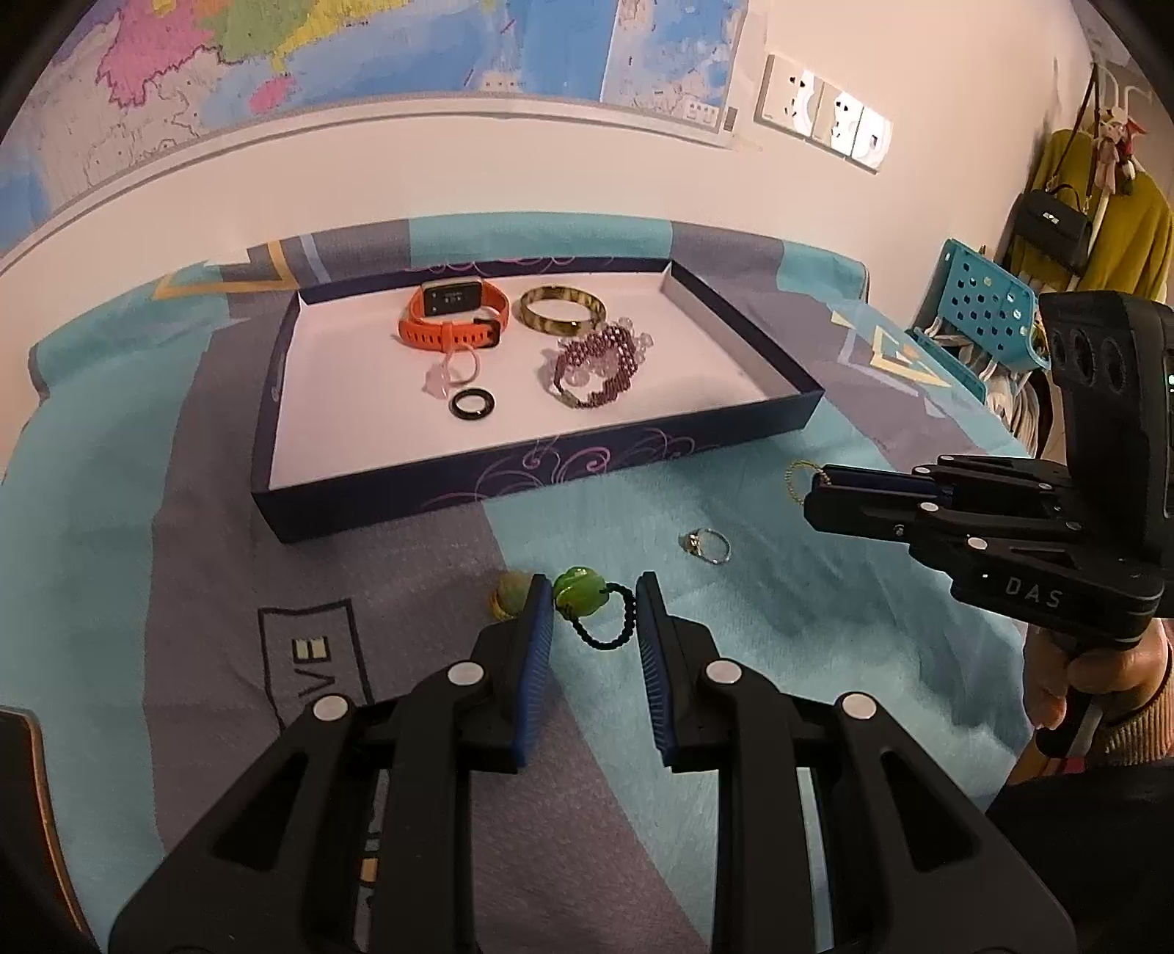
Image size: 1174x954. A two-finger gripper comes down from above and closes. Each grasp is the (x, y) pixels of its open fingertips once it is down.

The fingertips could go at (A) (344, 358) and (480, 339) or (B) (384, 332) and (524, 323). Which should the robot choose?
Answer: B

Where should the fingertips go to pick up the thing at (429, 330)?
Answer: [[389, 327], [524, 320]]

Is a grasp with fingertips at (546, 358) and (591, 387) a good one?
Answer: Yes

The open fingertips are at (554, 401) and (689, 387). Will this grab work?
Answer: No

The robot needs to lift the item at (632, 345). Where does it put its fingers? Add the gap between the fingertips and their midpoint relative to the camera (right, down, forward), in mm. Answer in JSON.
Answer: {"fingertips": [[535, 372], [663, 357]], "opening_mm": 86, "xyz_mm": [7, -65, 262]}

